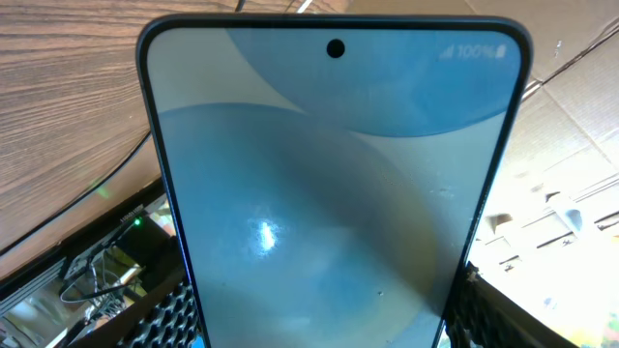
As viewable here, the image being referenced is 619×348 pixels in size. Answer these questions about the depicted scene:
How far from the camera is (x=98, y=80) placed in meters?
0.221

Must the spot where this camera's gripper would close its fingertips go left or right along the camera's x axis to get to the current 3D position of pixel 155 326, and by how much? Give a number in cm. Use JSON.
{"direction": "left", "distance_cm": 4.0}

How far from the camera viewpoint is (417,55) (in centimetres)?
6.0

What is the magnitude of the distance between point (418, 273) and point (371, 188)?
3.0 cm

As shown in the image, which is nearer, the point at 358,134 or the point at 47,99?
the point at 358,134

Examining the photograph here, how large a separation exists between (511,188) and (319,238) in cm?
92.3

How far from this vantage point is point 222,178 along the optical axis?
74 millimetres

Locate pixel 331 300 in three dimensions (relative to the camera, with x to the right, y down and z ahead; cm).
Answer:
(0.6, 3.6, 9.1)

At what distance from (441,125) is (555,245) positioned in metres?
1.050

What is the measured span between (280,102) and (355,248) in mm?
42

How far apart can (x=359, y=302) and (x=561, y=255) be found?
41.71 inches

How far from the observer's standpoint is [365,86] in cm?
6.4

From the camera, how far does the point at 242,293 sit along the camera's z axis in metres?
0.091

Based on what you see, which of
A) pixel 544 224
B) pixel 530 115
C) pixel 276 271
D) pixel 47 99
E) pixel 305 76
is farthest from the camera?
pixel 544 224

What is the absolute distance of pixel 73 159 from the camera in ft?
0.903

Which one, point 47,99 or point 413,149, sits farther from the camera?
point 47,99

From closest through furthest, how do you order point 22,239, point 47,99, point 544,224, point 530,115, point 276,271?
1. point 276,271
2. point 47,99
3. point 22,239
4. point 530,115
5. point 544,224

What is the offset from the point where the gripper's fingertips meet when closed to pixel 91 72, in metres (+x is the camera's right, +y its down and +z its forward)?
(-0.146, -0.102, 0.114)

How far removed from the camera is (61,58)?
7.09 inches

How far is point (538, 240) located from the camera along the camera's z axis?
2.866 feet

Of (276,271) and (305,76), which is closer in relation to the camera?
(305,76)

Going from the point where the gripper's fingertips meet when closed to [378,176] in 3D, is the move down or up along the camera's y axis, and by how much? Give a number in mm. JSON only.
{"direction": "up", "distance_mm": 33}

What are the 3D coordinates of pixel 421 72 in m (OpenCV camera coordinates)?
(0.022, -0.020, 0.062)

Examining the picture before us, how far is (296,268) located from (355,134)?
41mm

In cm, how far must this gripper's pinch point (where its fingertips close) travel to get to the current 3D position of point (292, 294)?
0.6

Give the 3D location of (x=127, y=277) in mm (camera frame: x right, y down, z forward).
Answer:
(-275, 155, 468)

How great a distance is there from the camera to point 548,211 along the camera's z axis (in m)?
0.828
